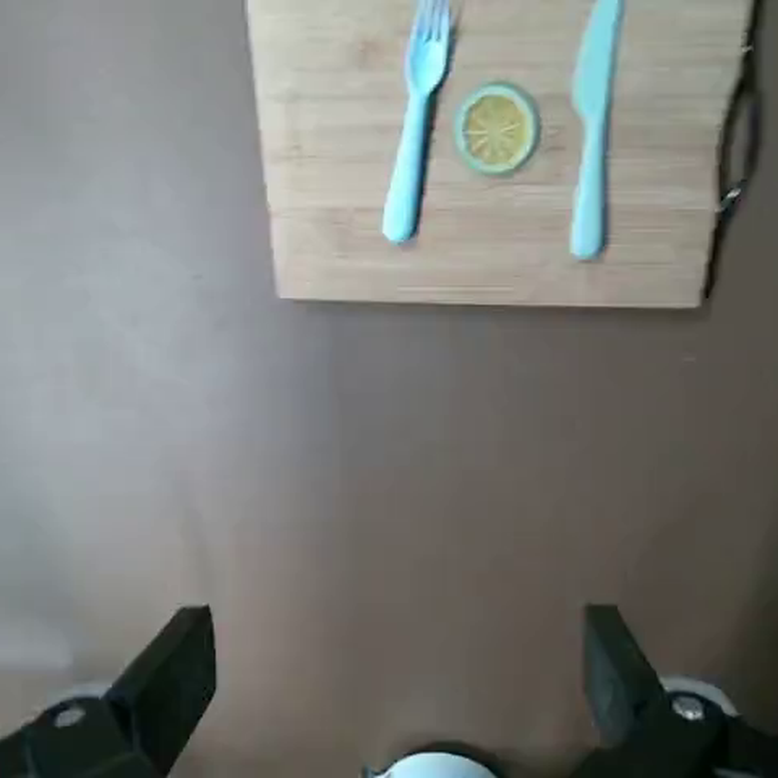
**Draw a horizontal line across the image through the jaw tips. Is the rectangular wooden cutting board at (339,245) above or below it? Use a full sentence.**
The rectangular wooden cutting board at (339,245) appears above the jaw tips in the image.

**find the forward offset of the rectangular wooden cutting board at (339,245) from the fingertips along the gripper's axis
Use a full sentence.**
The forward distance from the fingertips along the tool axis to the rectangular wooden cutting board at (339,245) is 35.2 cm.

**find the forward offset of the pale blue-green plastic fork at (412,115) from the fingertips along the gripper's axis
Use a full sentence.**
The forward distance from the fingertips along the tool axis to the pale blue-green plastic fork at (412,115) is 31.6 cm.

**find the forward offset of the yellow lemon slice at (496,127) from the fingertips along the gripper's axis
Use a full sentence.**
The forward distance from the fingertips along the tool axis to the yellow lemon slice at (496,127) is 31.5 cm.

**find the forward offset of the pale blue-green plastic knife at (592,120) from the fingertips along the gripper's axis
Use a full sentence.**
The forward distance from the fingertips along the tool axis to the pale blue-green plastic knife at (592,120) is 30.8 cm.

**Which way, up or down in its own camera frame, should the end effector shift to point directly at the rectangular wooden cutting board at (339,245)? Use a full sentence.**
Seen from the hand camera, aiming at the rectangular wooden cutting board at (339,245) calls for a shift up.

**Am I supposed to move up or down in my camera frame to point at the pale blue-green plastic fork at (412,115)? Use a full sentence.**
In this camera frame, the fingers aim at the pale blue-green plastic fork at (412,115) once they move up.

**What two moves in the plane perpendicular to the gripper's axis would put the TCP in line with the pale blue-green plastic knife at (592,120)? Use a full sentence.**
To center the pale blue-green plastic knife at (592,120) on the tool axis, the gripper moves 11.5 cm to the right and 21.0 cm up.

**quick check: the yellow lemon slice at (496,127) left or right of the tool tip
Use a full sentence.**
With respect to the fingers, the yellow lemon slice at (496,127) is located on the right.

